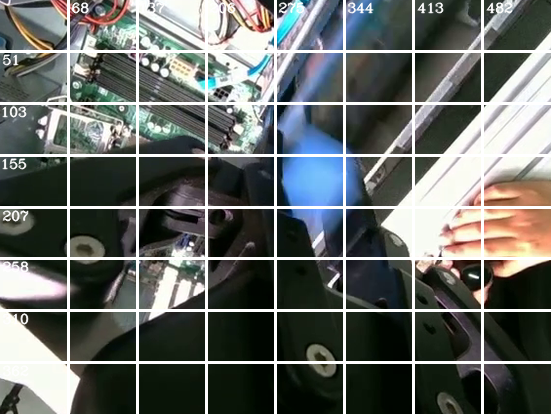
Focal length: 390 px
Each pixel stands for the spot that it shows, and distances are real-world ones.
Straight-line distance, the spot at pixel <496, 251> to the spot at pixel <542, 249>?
0.045m
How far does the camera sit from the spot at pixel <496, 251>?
0.420m
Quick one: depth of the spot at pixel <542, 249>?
0.406m
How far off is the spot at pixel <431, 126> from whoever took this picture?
0.215m
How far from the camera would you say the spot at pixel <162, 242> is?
0.102m
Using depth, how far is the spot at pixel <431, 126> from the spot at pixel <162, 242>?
0.172m
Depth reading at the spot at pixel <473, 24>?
0.198m
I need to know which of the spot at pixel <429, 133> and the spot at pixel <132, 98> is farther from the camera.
the spot at pixel <132, 98>
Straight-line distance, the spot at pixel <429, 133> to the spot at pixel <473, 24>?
0.060m
